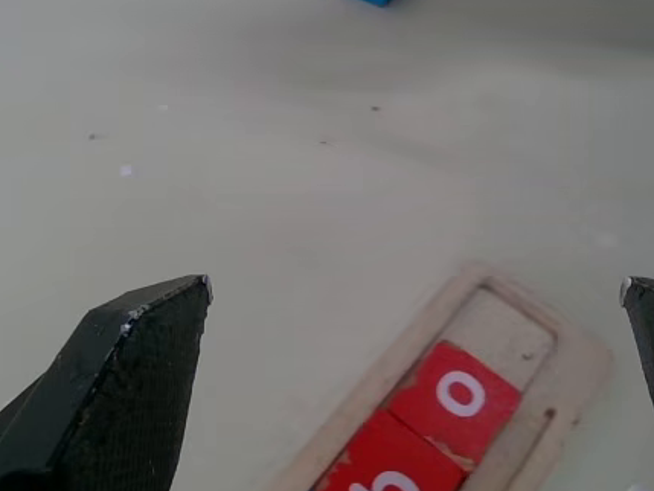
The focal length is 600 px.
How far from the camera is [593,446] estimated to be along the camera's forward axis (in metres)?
0.177

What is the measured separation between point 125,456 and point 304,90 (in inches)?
8.03

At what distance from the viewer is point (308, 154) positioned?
0.236 meters

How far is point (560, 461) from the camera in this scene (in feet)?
0.571

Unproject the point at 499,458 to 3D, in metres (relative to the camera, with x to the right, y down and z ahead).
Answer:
(0.051, 0.063, 0.173)

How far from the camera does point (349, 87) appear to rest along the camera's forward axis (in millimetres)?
256

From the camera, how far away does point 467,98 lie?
0.258 m

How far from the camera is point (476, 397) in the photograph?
6.99 inches

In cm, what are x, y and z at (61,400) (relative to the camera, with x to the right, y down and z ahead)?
(-2.8, 1.6, 6.4)

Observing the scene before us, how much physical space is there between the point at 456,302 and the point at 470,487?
0.196 ft

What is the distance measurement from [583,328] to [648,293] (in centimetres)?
11.7

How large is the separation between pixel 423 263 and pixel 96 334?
151 millimetres

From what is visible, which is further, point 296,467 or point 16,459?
point 296,467

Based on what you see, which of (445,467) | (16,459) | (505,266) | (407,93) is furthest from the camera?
(407,93)

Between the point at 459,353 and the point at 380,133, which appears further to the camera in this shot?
the point at 380,133

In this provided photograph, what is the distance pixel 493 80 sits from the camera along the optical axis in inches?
10.44

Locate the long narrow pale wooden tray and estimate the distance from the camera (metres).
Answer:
(545, 397), 0.184 metres

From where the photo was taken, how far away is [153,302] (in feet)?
0.265
